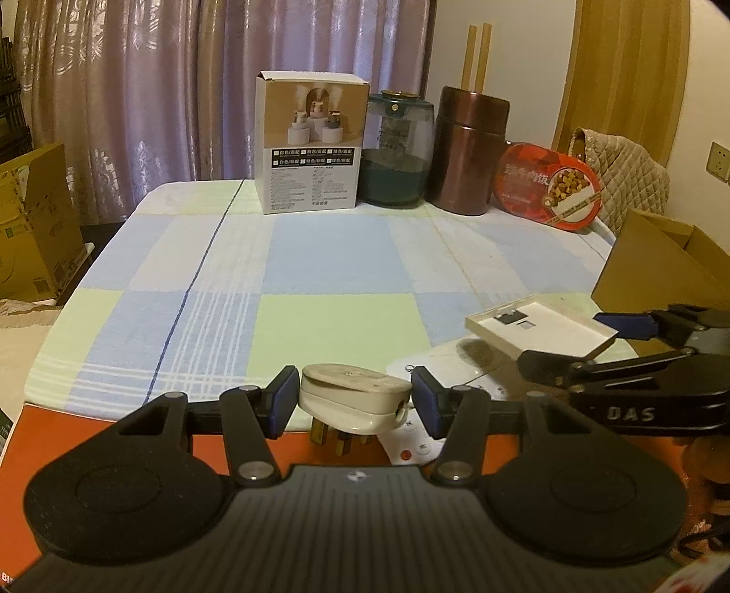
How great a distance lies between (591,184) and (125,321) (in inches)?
27.02

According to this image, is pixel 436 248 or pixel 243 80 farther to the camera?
pixel 243 80

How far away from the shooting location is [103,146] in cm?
104.7

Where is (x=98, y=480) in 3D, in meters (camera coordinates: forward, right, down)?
(0.045, -0.052, 0.038)

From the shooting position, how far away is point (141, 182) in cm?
120.1

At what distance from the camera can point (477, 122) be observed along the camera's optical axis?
1.405ft

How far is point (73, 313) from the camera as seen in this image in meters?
0.25

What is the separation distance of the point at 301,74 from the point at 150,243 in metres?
0.29

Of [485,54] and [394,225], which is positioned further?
[485,54]

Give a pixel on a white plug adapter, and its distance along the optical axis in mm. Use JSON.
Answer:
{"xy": [353, 401], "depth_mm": 127}

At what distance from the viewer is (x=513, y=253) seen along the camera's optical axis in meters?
0.42

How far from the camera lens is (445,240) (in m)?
0.43

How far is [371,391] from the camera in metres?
0.12

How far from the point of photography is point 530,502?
0.05 metres

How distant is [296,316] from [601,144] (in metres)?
0.68

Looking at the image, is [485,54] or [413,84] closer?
[485,54]

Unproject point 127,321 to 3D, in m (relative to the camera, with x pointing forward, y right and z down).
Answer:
(0.258, -0.207, 0.028)

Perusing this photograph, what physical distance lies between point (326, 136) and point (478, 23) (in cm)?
78.6

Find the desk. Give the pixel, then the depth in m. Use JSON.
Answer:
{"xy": [319, 256], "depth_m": 0.369}
